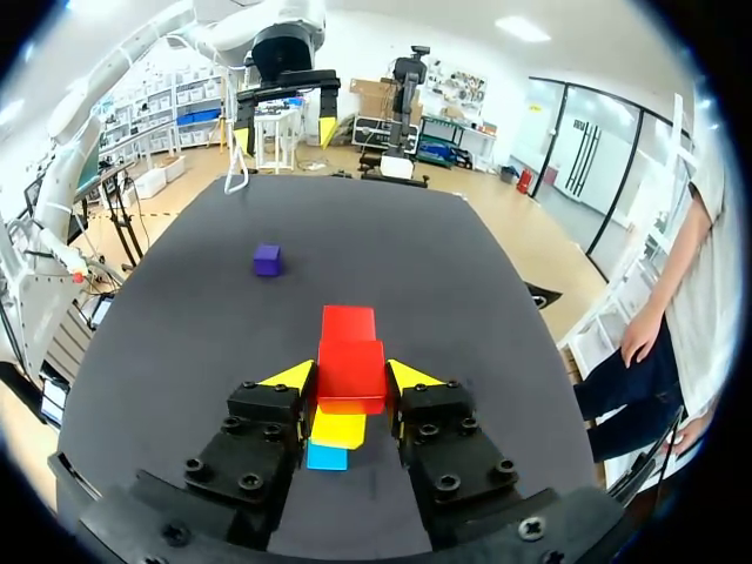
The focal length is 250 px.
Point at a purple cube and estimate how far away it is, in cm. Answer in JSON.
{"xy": [267, 259], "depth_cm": 30.5}
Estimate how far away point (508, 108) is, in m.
3.26
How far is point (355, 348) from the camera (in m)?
0.11
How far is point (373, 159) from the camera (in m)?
2.87
